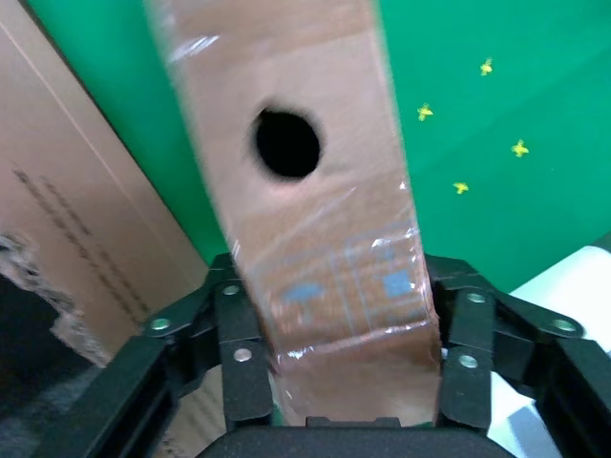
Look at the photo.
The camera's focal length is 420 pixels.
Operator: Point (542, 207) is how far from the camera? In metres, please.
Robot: I'd estimate 0.364 metres.
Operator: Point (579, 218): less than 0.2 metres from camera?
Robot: No
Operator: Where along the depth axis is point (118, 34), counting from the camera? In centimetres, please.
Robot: 28.7 centimetres, roughly.
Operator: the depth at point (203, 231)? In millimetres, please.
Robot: The camera is 335 millimetres from point (203, 231).
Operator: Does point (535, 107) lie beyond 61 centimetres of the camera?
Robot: No
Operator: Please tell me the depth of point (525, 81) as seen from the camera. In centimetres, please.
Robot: That's 33.4 centimetres.
